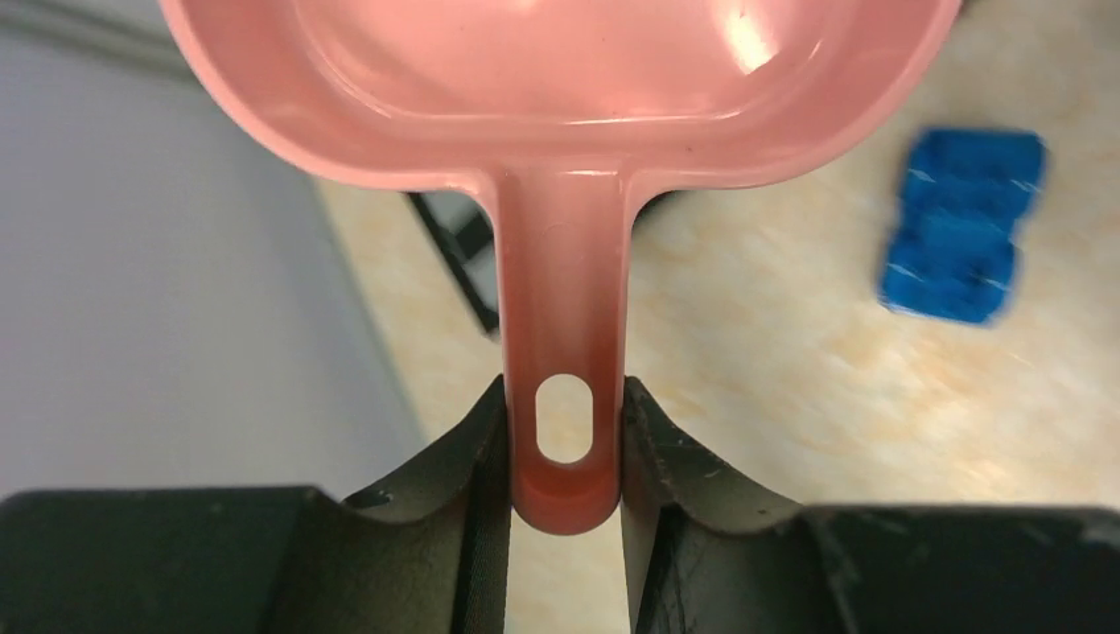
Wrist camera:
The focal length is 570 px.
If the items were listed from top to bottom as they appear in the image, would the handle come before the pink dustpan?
no
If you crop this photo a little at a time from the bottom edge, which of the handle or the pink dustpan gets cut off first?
the handle
